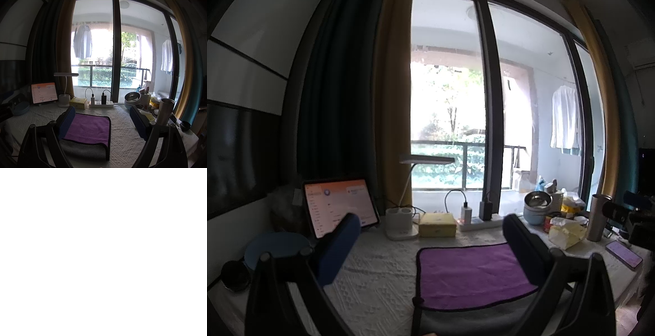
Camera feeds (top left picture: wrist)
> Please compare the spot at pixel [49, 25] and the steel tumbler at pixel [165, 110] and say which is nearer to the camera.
steel tumbler at pixel [165, 110]
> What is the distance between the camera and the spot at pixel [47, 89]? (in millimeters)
565
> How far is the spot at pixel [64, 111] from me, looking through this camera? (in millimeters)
485
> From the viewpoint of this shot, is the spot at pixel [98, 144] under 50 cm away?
yes
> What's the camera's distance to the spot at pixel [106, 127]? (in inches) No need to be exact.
14
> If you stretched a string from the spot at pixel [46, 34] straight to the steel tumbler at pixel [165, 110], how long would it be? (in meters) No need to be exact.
1.07
